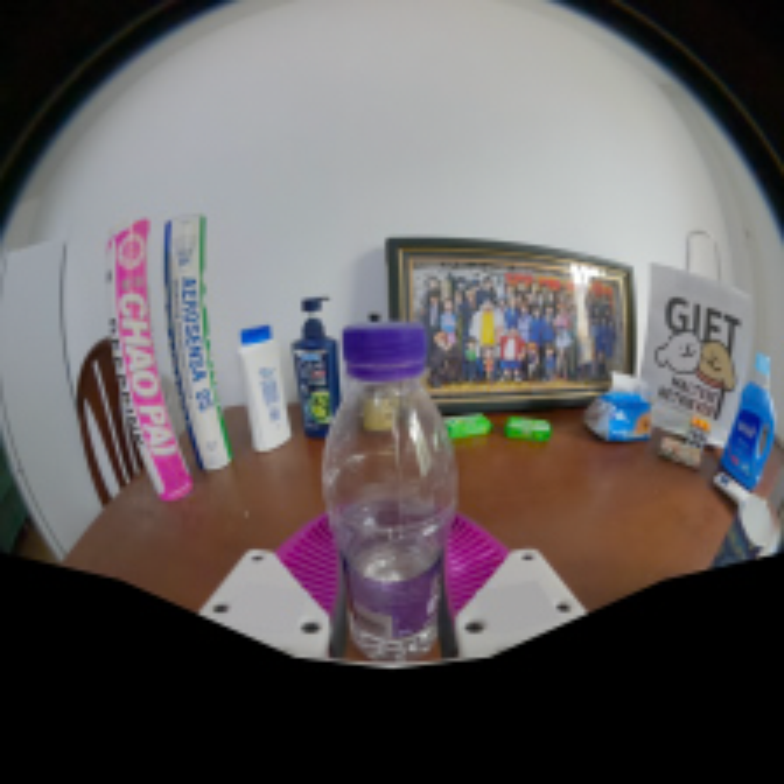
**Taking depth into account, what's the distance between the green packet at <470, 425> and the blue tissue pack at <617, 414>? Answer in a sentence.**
The distance is about 28.2cm.

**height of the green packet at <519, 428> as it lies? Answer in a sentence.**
It's 2.4cm tall.

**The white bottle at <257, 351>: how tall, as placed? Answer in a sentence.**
I'd say 19.0cm.

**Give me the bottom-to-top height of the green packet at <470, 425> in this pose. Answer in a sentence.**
Its top is 2.2cm up.

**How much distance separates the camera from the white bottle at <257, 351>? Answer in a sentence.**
It's 43.1cm away.

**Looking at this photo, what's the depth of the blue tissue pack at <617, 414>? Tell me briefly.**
Looks like 44.1cm.

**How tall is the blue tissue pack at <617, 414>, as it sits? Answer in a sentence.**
Its top is 8.4cm up.

